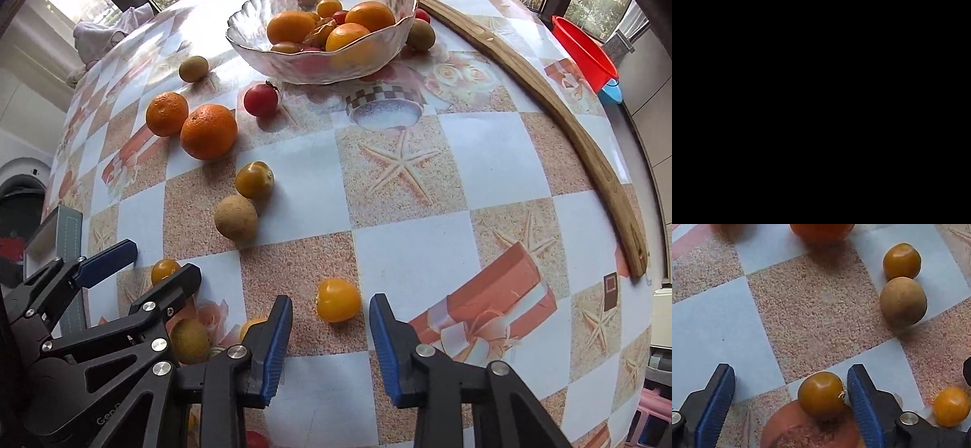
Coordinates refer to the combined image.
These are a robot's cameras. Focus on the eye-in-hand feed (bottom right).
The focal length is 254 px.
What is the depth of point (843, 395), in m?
0.107
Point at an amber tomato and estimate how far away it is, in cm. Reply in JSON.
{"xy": [902, 261], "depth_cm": 12.4}
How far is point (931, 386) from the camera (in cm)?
12.1
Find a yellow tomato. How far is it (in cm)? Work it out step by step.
Location: (822, 395)
Endpoints: (797, 398), (844, 394)
Apparent span = √((844 - 797)² + (398 - 394)²) = 47 px
Real span ≈ 2.1 cm
Distance from the camera = focal length · real span / apparent span = 254 · 2.1 / 47 = 11.3 cm
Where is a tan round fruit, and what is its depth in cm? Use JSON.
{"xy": [903, 303], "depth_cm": 11.4}
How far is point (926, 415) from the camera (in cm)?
11.6
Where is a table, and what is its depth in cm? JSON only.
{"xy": [706, 311], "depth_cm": 13.3}
